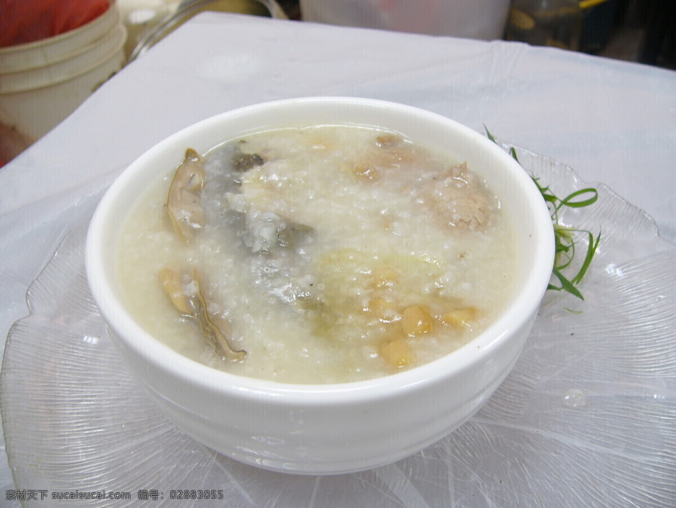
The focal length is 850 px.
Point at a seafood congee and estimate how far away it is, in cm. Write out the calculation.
Location: (317, 255)
Endpoints: (117, 258), (514, 253)
Apparent size = sqrt((514 - 117)^2 + (258 - 253)^2) = 397 px
Actual size: about 14.4 cm
Depth = focal length * actual size / apparent size = 850 * 14.4 / 397 = 30.8 cm
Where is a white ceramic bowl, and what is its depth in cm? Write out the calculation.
Location: (325, 408)
Endpoints: (119, 351), (548, 276)
Apparent size = sqrt((548 - 119)^2 + (351 - 276)^2) = 436 px
Actual size: about 13.9 cm
Depth = focal length * actual size / apparent size = 850 * 13.9 / 436 = 27.1 cm
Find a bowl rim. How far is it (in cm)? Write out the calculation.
Location: (335, 390)
Endpoints: (92, 292), (548, 281)
Apparent size = sqrt((548 - 92)^2 + (292 - 281)^2) = 456 px
Actual size: about 14.3 cm
Depth = focal length * actual size / apparent size = 850 * 14.3 / 456 = 26.7 cm
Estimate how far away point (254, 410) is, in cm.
25.7
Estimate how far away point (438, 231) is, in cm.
31.7
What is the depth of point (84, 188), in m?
0.447
